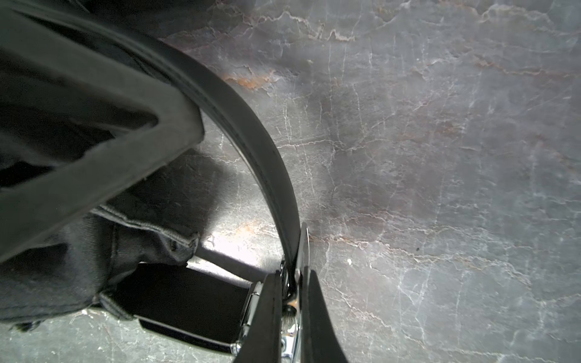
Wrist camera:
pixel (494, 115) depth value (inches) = 5
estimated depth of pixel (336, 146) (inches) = 6
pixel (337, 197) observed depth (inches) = 6
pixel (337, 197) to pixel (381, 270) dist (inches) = 2
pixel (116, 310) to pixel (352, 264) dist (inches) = 6
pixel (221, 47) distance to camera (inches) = 6
